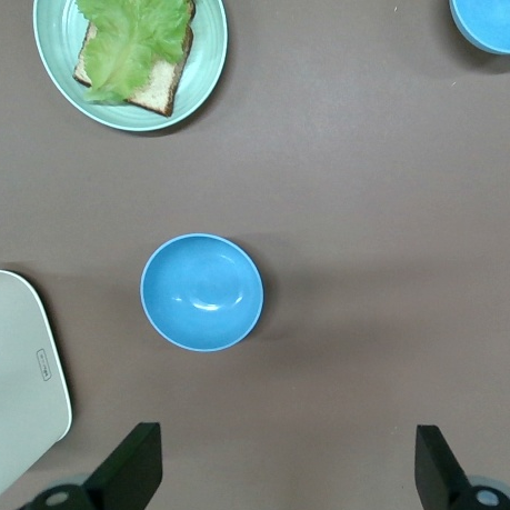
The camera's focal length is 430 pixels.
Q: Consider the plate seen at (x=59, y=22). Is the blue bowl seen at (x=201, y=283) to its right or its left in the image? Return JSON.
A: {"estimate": "right"}
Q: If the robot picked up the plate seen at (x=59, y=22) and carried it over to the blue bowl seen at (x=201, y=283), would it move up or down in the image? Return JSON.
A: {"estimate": "down"}
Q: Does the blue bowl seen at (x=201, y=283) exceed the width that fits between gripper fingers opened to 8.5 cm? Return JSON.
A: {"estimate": true}
